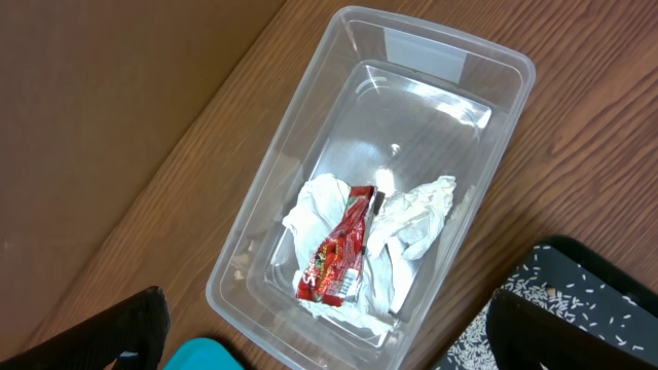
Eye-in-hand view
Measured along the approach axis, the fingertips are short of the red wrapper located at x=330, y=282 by 19.7 centimetres.
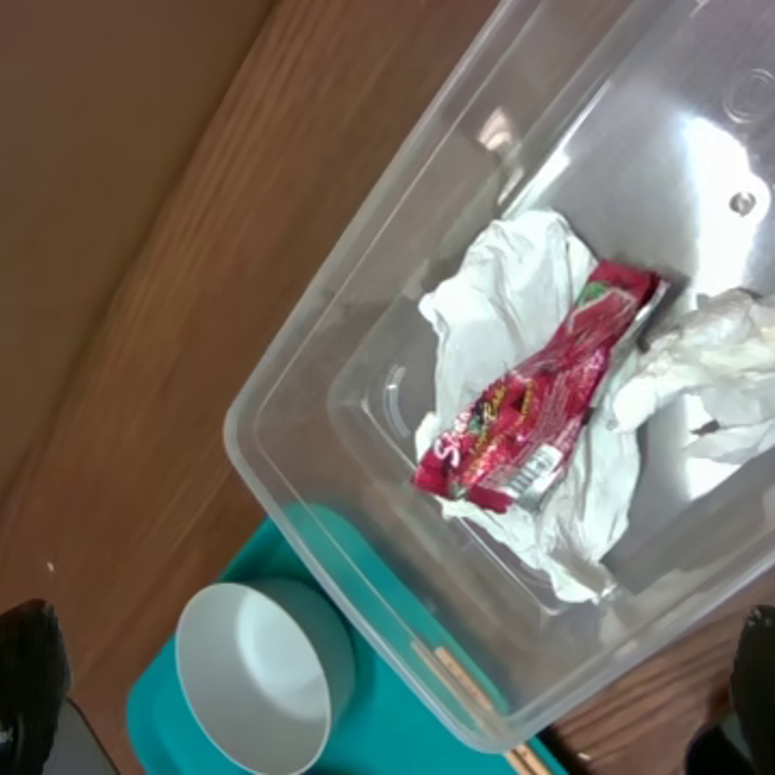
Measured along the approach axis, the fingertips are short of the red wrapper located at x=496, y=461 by 19.6 centimetres.
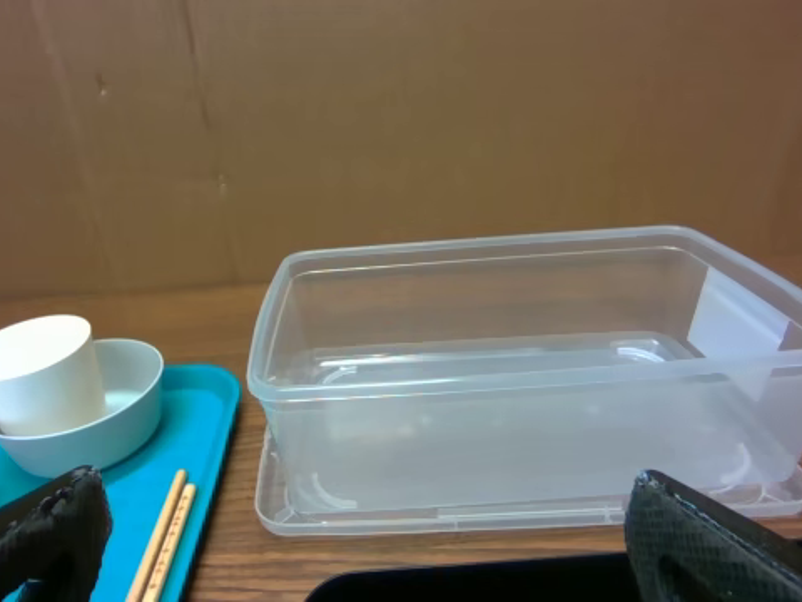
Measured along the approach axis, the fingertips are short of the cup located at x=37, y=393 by 20.4 centimetres.
